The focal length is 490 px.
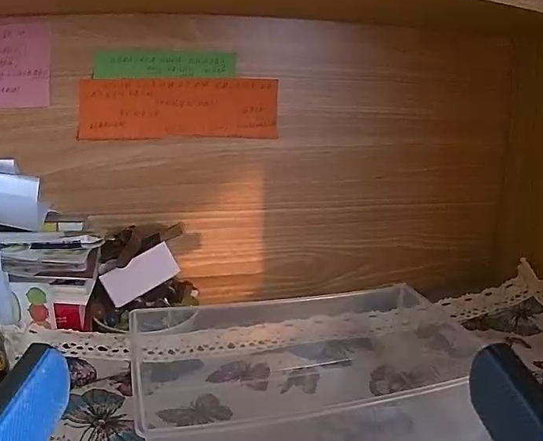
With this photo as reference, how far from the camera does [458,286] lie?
0.622m

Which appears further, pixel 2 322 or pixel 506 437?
pixel 2 322

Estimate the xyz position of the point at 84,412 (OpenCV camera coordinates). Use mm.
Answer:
(-145, 149, 336)

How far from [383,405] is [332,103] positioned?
0.334 m

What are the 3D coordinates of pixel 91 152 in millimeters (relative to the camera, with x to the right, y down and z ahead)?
(-179, -67, 457)

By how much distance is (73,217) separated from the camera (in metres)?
0.466

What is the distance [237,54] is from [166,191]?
0.514 feet

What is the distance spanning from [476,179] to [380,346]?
0.263m

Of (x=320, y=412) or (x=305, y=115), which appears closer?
(x=320, y=412)

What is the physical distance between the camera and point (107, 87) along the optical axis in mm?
443

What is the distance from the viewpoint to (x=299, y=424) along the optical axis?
262mm

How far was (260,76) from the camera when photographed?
48.1 centimetres

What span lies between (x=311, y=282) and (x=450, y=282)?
20.1 cm

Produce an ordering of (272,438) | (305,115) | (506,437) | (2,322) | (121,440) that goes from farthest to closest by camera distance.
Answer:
(305,115), (2,322), (121,440), (272,438), (506,437)

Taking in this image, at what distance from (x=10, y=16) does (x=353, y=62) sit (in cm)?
36.0

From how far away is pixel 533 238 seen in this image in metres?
0.533

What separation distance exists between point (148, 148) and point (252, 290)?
0.639 feet

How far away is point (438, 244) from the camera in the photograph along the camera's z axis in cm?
59.5

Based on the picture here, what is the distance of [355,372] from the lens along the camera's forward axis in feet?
1.397

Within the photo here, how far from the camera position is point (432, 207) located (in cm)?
57.7

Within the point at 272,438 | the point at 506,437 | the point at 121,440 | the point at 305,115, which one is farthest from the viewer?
the point at 305,115

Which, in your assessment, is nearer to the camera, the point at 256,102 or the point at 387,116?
the point at 256,102

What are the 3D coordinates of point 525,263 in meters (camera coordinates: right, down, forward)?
(0.304, 0.052, 0.525)
